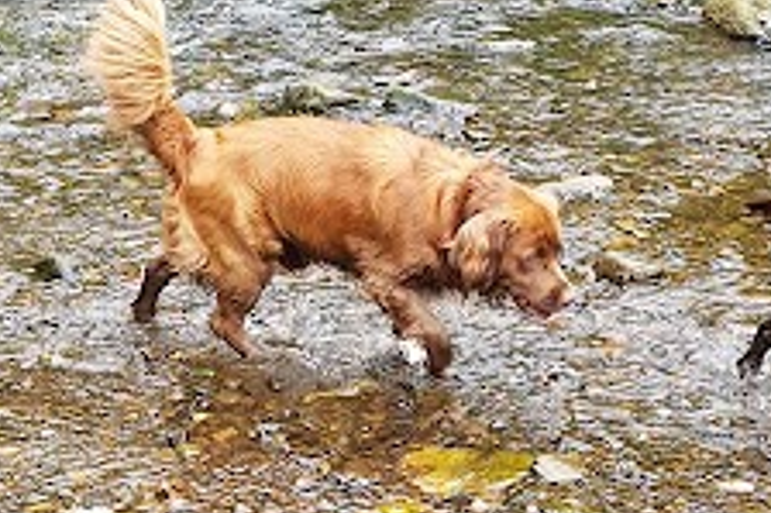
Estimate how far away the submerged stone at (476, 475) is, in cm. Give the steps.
Opposite edges: (401, 465), (531, 470)
Real span ≈ 36.7 cm
Apparent span = √((531 - 401)² + (470 - 465)²) = 130 px
Focal length ≈ 1900 px
Depth = focal length · real span / apparent span = 1900 · 36.7 / 130 = 536.4 cm
